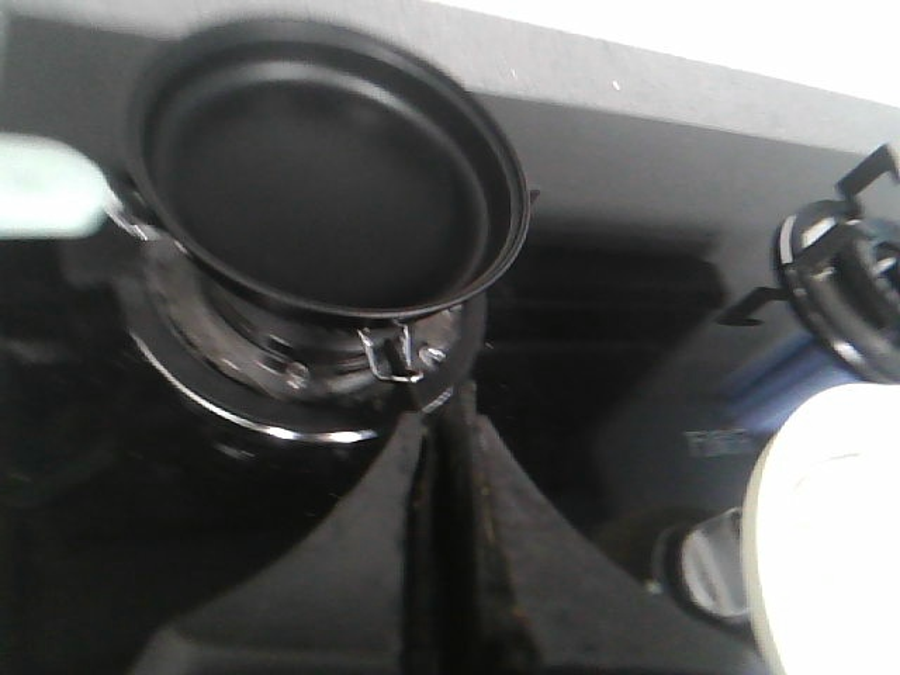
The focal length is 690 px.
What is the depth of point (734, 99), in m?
0.647
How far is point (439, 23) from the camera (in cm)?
53.2
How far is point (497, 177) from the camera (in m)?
0.325
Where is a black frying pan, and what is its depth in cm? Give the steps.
Position in the image: (319, 168)
Opposite edges: (128, 153), (525, 186)
Apparent size = √((525 - 128)² + (186 - 153)²) = 398 px
True size ≈ 16.5 cm
Distance = focal length × true size / apparent size = 690 × 16.5 / 398 = 28.6 cm
